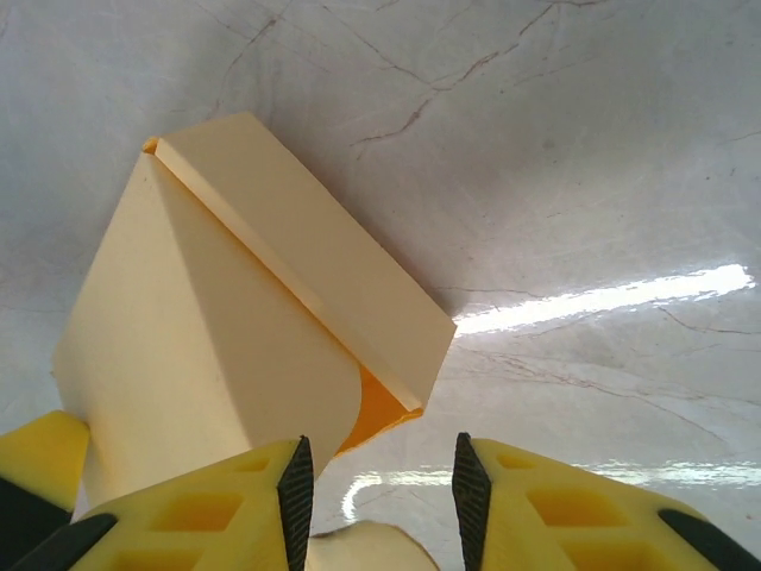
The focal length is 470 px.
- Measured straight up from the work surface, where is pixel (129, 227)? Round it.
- 5 cm.
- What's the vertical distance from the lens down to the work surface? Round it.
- 14 cm.
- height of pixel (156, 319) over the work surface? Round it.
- 6 cm.
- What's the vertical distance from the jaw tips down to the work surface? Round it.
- 8 cm.
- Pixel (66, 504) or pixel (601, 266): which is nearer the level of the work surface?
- Pixel (601, 266).
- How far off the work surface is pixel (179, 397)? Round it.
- 6 cm.
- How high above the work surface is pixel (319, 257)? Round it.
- 3 cm.
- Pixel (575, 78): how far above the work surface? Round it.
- 0 cm.
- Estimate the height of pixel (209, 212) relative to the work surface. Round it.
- 4 cm.
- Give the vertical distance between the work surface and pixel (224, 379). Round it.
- 7 cm.
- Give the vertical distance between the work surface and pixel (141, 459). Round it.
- 7 cm.
